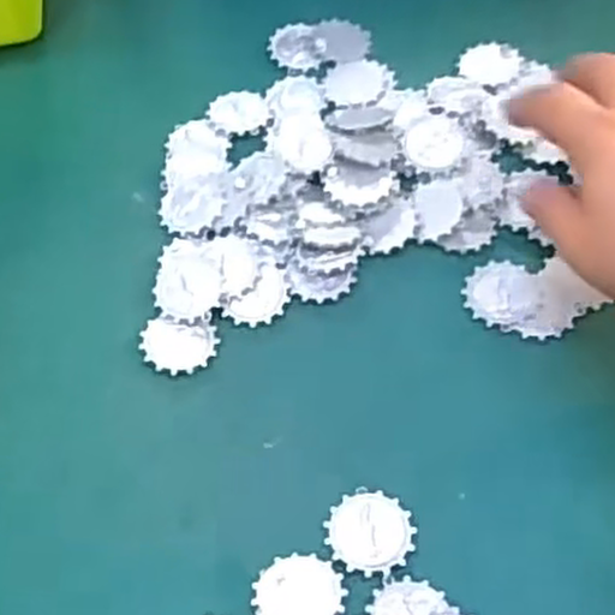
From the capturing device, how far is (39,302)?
1.407 ft

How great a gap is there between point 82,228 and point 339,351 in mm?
142

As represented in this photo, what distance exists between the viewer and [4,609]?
1.168 ft

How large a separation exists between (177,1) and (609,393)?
324 millimetres

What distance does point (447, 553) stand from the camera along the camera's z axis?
36.8 centimetres

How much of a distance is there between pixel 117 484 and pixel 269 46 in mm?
263

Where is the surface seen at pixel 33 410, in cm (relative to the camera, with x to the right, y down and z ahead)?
(-12.0, 4.5, 39.9)

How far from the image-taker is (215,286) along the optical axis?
423 mm

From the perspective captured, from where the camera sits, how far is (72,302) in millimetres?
428

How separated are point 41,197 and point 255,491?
19.3 centimetres

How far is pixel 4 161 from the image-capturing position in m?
0.479

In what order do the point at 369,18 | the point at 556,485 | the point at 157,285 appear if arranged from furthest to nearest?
the point at 369,18
the point at 157,285
the point at 556,485

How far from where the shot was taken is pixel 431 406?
0.405 metres

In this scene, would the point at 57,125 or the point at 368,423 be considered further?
the point at 57,125

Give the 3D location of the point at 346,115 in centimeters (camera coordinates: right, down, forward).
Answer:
(1.9, -9.9, 48.2)

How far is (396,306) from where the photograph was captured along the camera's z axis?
42.9cm

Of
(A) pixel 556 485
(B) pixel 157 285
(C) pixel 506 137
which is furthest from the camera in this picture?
(C) pixel 506 137

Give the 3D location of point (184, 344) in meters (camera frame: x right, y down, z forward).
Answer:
(-0.055, 0.016, 0.413)

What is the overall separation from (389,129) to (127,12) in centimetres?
17.8

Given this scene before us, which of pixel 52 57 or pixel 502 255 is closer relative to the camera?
pixel 502 255

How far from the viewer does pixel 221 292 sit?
423 millimetres

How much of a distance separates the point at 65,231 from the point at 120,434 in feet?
0.381
